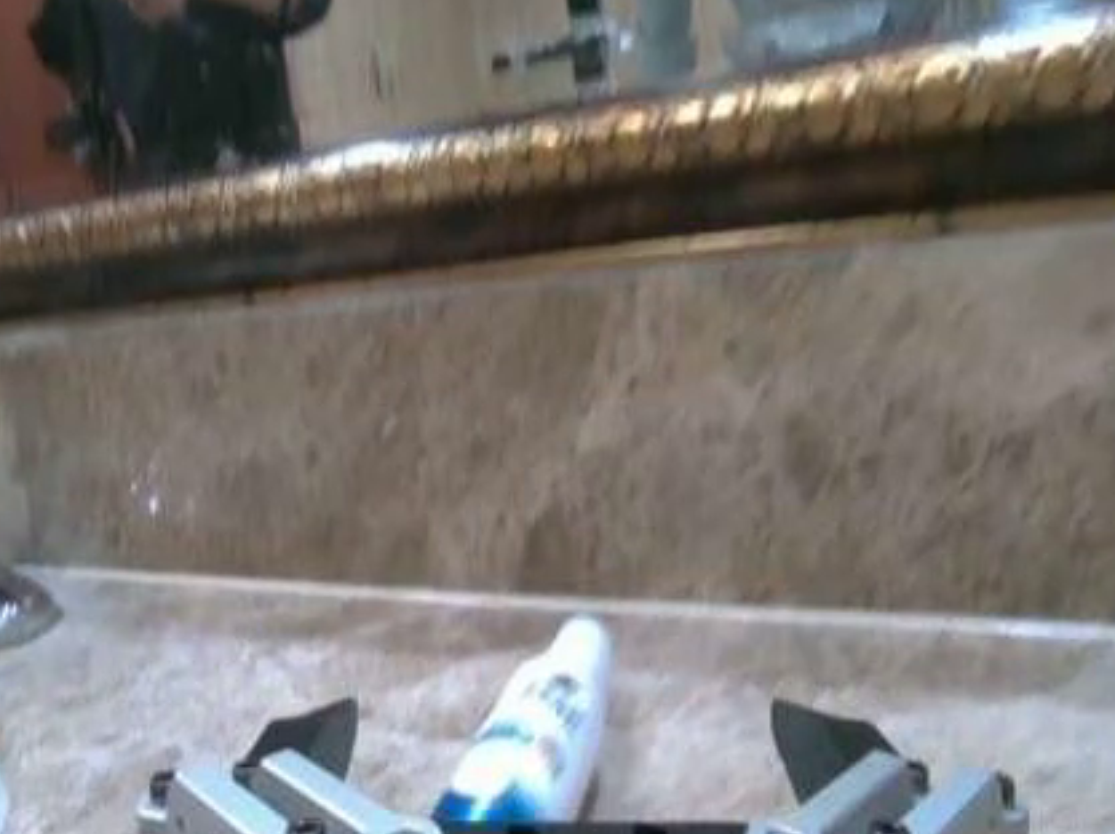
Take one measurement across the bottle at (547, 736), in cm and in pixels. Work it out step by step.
Physical size: about 3.8 cm
Opposite edges: (493, 706), (598, 765)
Size in the image = sqrt((598 - 493)^2 + (765 - 706)^2) = 120 px
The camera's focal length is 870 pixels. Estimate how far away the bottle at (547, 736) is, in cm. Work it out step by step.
Distance from the camera = focal length * physical size / size in the image = 870 * 3.8 / 120 = 27.6 cm
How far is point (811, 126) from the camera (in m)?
0.341
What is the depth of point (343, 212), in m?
0.432
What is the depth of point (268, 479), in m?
0.497
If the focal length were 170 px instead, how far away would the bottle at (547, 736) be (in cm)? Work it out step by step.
Distance from the camera = focal length * physical size / size in the image = 170 * 3.8 / 120 = 5.4 cm
